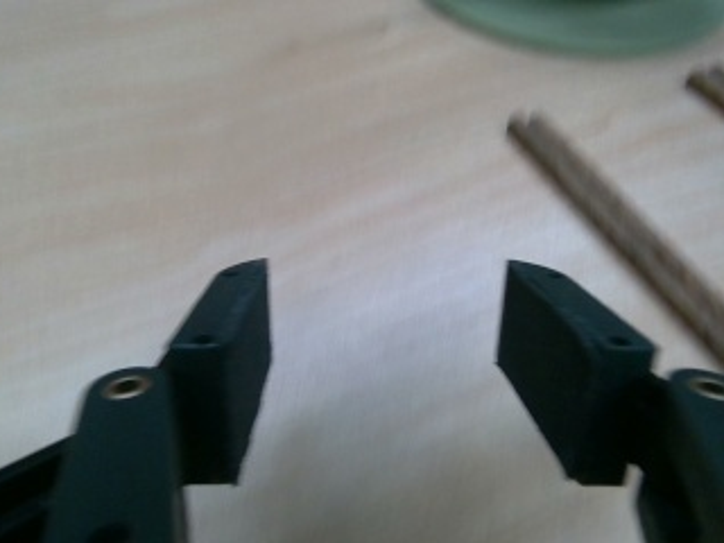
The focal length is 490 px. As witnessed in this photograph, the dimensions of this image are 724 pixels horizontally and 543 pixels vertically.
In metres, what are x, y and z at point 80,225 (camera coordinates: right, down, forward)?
(-0.091, -0.015, 0.153)

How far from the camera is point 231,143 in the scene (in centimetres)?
17.6

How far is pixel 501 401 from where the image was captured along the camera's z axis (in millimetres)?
128

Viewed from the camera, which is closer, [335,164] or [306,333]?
[306,333]

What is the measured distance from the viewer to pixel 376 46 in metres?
0.21

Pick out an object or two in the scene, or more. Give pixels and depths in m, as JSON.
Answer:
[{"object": "stick", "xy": [666, 277], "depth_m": 0.147}]

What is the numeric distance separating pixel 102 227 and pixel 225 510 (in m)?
0.10

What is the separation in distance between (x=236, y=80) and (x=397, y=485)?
16.3 centimetres

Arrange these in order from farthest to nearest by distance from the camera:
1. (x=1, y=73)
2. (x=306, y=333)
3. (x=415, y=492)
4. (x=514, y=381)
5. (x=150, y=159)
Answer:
(x=1, y=73), (x=150, y=159), (x=306, y=333), (x=415, y=492), (x=514, y=381)

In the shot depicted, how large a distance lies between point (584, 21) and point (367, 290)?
0.17 m

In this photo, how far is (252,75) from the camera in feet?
0.65

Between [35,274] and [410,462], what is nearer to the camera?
[410,462]

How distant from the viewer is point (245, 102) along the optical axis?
18.9 centimetres

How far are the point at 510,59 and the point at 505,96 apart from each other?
0.03m

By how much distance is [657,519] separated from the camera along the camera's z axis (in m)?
0.07

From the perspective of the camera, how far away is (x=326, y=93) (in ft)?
0.64

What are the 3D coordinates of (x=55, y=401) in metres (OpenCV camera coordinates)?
(-0.079, 0.034, 0.122)

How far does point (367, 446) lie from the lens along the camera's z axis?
0.395 feet
